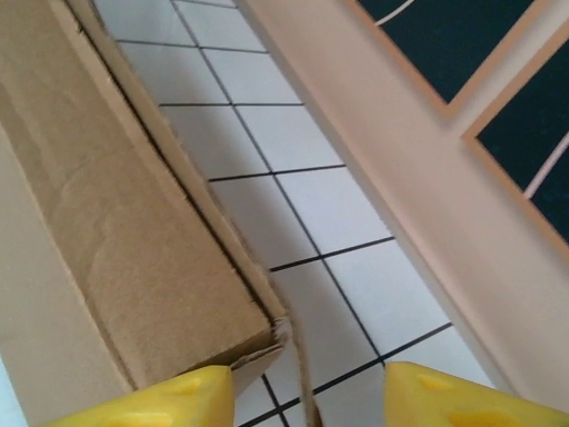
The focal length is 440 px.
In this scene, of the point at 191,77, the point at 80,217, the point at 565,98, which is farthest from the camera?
the point at 191,77

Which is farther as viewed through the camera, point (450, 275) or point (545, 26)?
point (450, 275)

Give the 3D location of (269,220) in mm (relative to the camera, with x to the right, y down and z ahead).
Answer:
(-13, 7, 394)

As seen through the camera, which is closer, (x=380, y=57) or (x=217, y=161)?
(x=217, y=161)

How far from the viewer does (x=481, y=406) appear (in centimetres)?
6.8

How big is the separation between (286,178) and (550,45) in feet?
0.825

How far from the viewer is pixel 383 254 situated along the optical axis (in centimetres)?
42.5

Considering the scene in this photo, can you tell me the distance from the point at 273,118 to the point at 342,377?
0.947ft

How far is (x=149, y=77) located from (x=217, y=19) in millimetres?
178

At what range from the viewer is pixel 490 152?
0.394m

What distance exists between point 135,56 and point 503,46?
0.357 m

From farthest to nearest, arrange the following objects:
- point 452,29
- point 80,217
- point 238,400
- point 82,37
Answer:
point 452,29 > point 238,400 > point 82,37 > point 80,217

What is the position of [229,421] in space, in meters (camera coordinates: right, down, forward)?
(-0.011, 0.043, 0.090)

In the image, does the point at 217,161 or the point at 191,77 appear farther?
the point at 191,77

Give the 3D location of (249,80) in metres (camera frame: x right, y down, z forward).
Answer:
(-0.041, -0.155, 0.520)

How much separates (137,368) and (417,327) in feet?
1.019

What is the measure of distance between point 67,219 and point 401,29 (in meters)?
0.415

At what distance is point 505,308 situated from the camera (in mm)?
399

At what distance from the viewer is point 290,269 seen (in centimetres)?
36.8

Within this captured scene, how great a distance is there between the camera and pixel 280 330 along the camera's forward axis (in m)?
0.144

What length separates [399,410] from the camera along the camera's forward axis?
7.8 cm

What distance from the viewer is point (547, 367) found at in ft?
1.225

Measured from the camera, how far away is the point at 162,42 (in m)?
0.499
